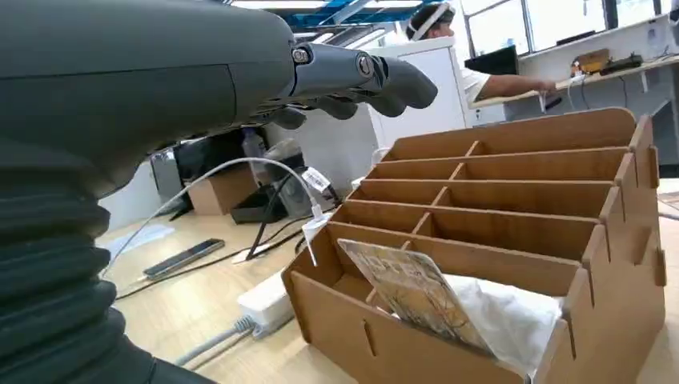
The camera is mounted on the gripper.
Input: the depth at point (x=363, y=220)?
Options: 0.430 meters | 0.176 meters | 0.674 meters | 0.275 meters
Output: 0.275 meters
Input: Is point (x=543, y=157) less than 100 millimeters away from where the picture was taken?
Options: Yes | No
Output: No
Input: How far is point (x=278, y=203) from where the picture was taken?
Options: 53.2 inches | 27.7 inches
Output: 27.7 inches
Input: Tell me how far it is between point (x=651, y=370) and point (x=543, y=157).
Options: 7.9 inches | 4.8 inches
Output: 4.8 inches
